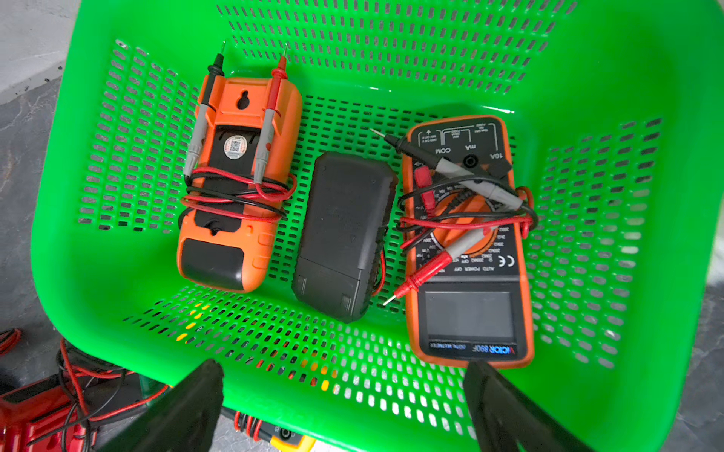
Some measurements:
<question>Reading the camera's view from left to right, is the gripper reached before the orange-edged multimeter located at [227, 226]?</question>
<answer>no</answer>
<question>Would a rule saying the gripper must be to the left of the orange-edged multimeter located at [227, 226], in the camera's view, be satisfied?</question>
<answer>no</answer>
